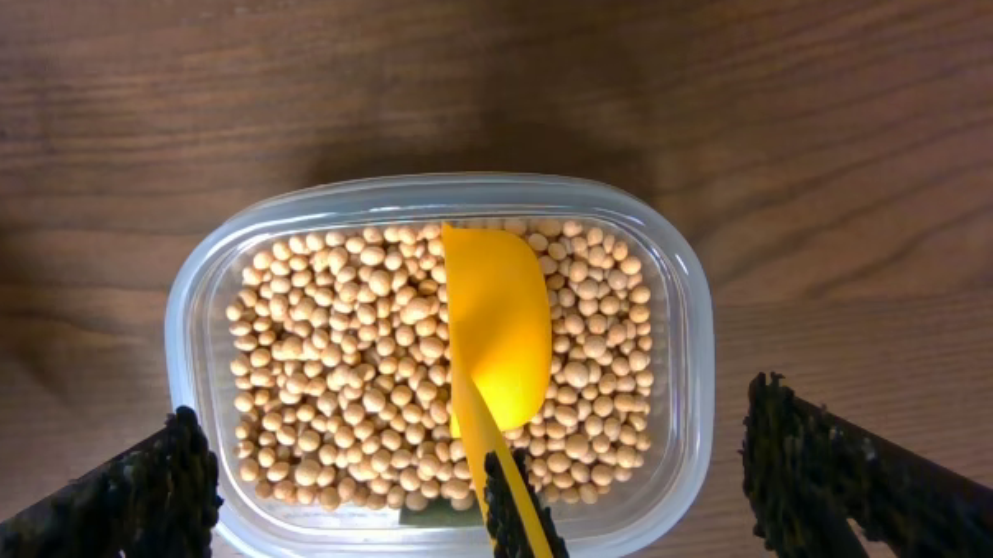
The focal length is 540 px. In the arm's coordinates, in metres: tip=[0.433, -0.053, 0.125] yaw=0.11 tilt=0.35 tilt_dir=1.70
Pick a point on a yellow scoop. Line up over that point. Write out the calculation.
Yellow scoop: at (496, 287)
Going straight down, the gripper lands at: (462, 382)
Error right in the image ≈ 0.009 m
Error up in the image ≈ 0.023 m
Image right, in the arm's axes = (cos(yaw), sin(yaw)) = (cos(0.11), sin(0.11)) = (0.994, 0.110)
Image up, in the arm's axes = (-sin(yaw), cos(yaw)) = (-0.110, 0.994)
Move = error right * image right + error up * image up = 0.009 * (0.994, 0.110) + 0.023 * (-0.110, 0.994) = (0.006, 0.024) m
New position = tip + move = (0.433, -0.053) + (0.006, 0.024) = (0.439, -0.029) m
Length of the move = sqrt(0.006^2 + 0.024^2) = 0.025 m
Lined up before the move (within 0.02 m)? 0.025 >= 0.02, so no
